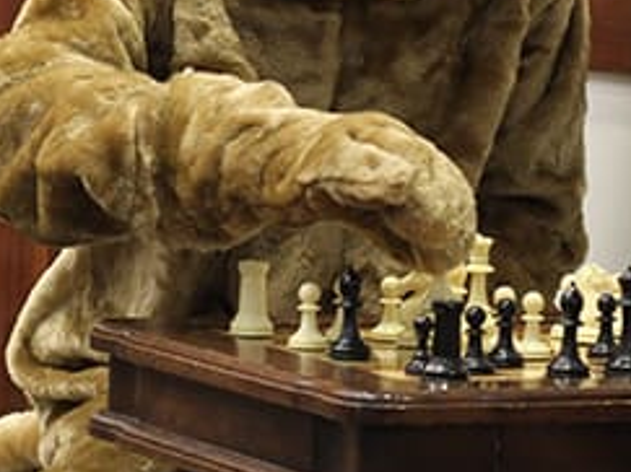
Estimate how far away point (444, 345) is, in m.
2.340
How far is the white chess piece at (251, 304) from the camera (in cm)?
258.6
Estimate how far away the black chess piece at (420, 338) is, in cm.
237.9
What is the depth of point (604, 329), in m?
2.467
